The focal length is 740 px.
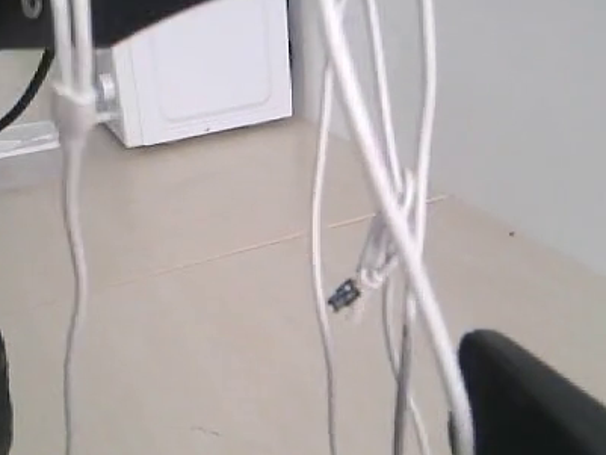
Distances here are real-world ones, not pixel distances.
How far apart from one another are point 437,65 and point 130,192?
452 mm

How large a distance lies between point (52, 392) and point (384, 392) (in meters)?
0.287

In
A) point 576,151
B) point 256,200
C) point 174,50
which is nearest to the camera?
point 576,151

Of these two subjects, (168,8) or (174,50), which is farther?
(174,50)

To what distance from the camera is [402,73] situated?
100.8cm

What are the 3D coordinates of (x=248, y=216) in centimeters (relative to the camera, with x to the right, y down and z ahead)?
(-7.0, -1.3, 95.7)

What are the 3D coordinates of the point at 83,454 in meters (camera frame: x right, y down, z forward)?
(-0.171, 0.176, 0.582)

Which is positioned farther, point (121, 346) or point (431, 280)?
point (431, 280)

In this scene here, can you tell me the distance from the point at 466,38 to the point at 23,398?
61.0cm

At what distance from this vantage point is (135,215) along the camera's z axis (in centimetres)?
97.6

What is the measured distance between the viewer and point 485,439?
0.368 ft

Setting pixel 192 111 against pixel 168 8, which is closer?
pixel 168 8

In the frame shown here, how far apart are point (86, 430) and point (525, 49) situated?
566 mm

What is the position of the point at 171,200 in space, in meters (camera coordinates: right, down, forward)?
(-0.180, -0.037, 1.011)

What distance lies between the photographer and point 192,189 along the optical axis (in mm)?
1046

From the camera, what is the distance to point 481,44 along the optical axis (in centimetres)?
85.2

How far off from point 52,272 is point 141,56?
43.3 cm

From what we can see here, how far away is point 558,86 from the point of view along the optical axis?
766 millimetres

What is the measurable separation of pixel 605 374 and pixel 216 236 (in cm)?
44.6

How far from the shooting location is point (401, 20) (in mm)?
977

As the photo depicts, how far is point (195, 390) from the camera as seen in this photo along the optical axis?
64.6cm

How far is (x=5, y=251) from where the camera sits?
896 millimetres

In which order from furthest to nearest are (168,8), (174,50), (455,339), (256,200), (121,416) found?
(174,50), (256,200), (455,339), (121,416), (168,8)
